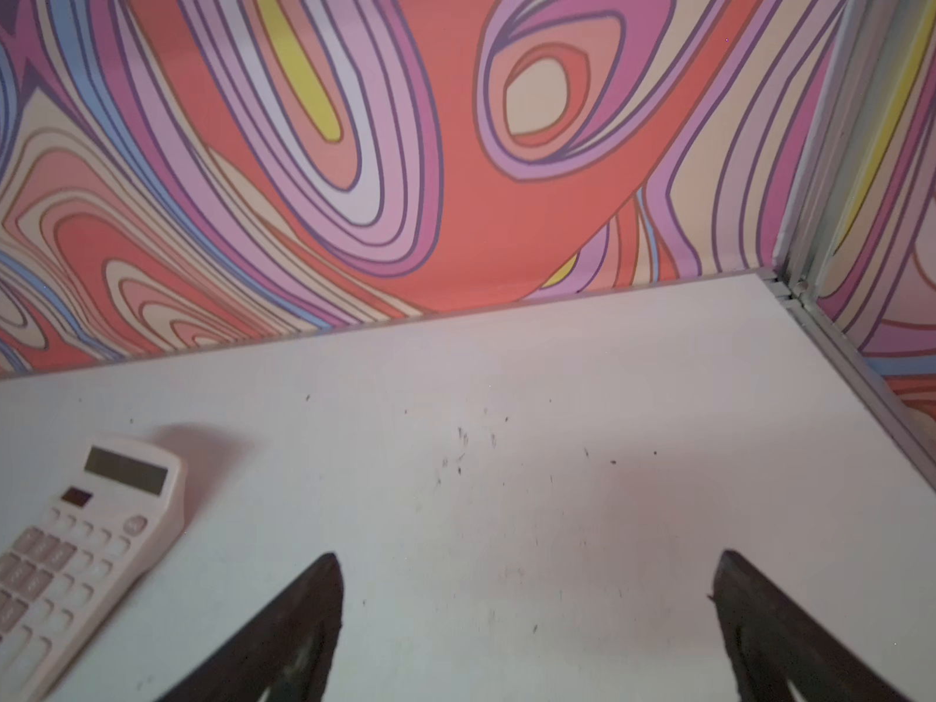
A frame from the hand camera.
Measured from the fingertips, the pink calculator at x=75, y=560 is 0.361 m away.
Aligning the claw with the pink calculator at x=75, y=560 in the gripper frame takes 0.304 m to the left and 0.154 m down.
